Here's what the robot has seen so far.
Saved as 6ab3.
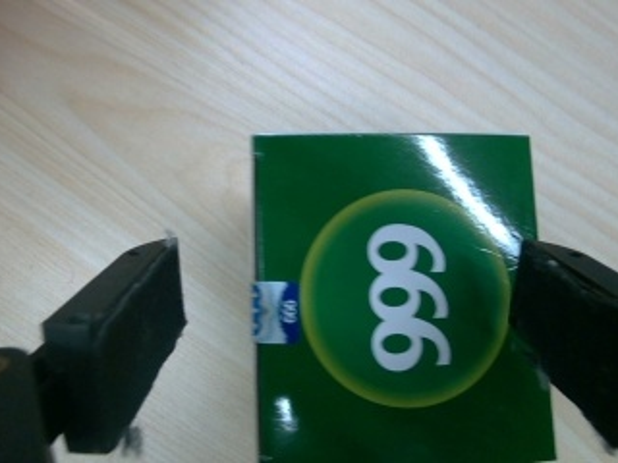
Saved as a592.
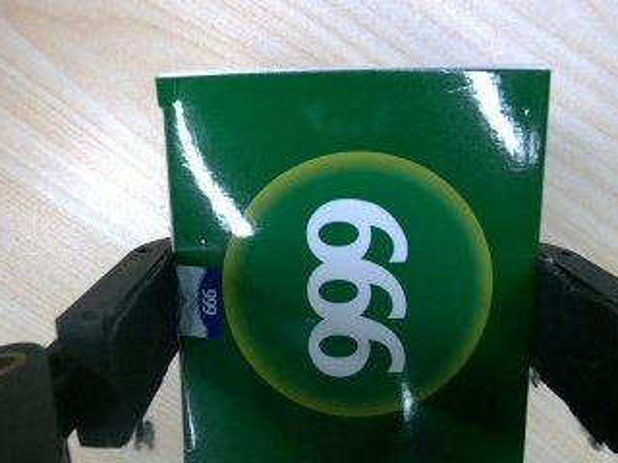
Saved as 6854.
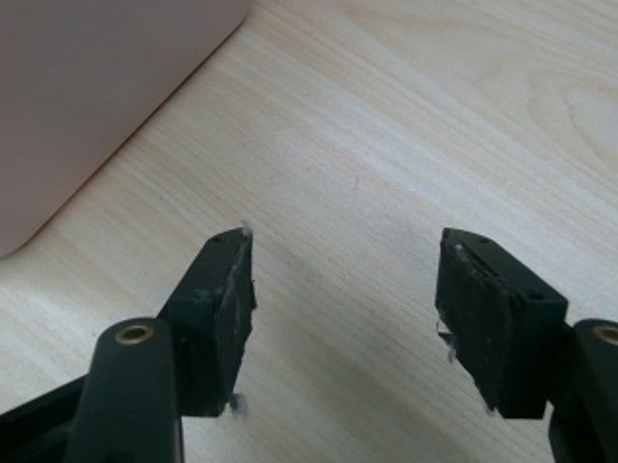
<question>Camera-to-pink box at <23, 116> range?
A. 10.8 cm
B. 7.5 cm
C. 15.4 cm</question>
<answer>A.</answer>
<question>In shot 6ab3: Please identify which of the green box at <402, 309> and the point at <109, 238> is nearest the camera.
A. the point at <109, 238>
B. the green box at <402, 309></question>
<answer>B.</answer>
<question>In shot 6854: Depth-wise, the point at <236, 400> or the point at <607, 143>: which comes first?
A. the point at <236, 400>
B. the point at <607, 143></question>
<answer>A.</answer>
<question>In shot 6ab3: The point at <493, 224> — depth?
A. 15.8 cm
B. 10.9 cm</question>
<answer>B.</answer>
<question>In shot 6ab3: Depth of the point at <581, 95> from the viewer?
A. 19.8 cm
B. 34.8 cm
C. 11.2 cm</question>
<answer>A.</answer>
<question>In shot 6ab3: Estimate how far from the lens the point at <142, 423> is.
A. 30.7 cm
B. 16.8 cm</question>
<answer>B.</answer>
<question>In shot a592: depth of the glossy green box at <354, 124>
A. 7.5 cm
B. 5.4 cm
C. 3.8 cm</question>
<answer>A.</answer>
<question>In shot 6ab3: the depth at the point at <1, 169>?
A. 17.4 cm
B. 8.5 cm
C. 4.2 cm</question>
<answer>A.</answer>
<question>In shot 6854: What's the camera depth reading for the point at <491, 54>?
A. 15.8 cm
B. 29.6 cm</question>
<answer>A.</answer>
